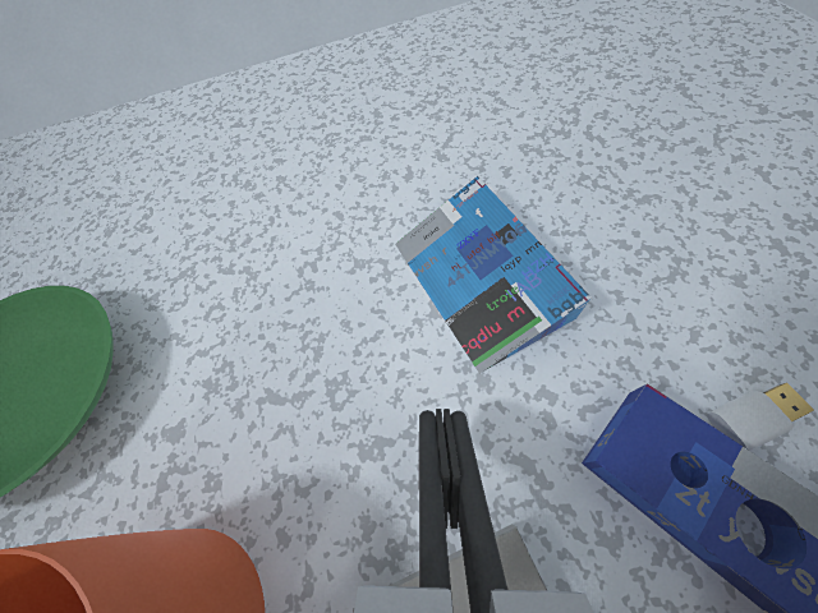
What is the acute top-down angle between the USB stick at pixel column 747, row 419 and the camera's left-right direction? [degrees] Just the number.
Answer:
23
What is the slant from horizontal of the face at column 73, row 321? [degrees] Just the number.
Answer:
35
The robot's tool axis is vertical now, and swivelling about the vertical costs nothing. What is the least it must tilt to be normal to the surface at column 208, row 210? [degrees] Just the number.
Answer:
0
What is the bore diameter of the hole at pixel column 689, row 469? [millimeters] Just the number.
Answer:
12
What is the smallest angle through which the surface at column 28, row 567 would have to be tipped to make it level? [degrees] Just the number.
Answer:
89
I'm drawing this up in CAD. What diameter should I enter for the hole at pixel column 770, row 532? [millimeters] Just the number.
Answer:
19
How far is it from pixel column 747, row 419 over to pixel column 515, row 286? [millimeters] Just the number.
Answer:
100
